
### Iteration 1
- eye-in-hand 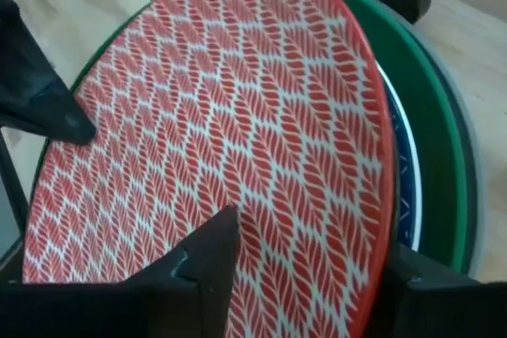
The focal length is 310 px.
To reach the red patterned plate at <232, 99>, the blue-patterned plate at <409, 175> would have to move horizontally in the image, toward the left.
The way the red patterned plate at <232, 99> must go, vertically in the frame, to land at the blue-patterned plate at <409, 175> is down.

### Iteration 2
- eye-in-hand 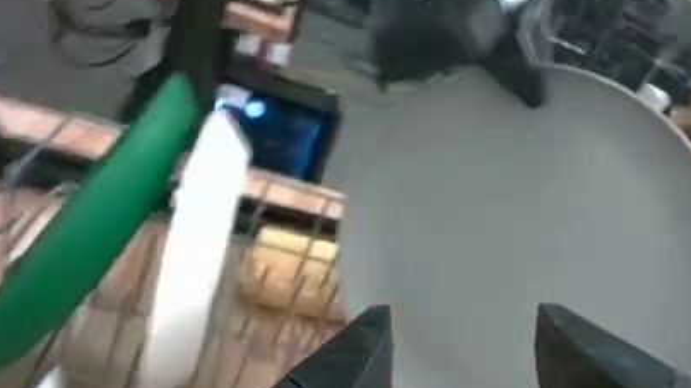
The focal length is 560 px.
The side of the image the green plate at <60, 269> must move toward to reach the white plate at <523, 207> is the right.
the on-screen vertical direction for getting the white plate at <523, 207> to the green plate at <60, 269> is down
